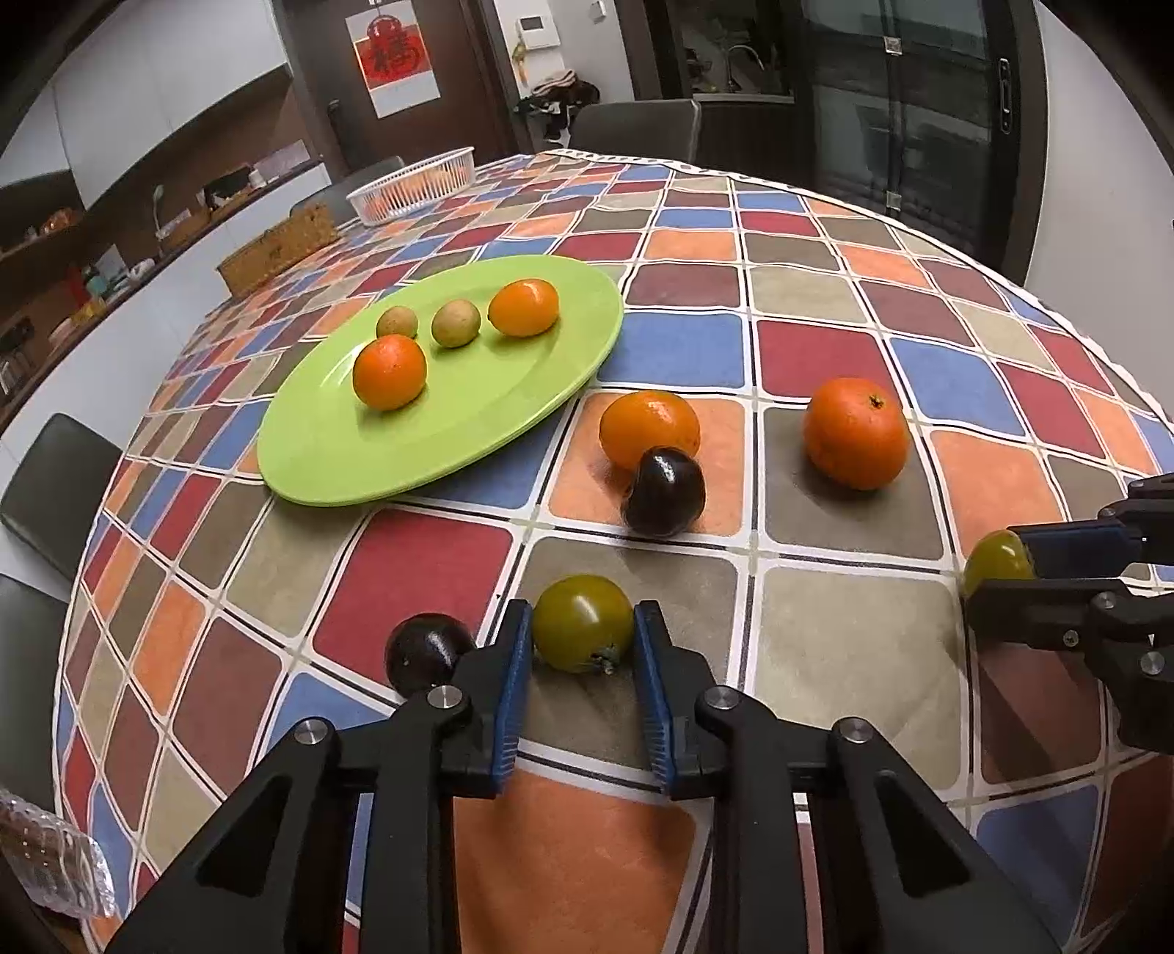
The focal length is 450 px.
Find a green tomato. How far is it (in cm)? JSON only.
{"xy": [584, 621], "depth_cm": 10.8}
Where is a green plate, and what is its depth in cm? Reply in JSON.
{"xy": [353, 456], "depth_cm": 19.3}
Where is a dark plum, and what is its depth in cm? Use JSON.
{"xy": [665, 492], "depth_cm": 12.9}
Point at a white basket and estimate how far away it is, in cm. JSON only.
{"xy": [415, 184], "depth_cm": 59.8}
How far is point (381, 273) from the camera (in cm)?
40.8
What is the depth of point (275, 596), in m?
0.161
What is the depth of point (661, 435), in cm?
14.3
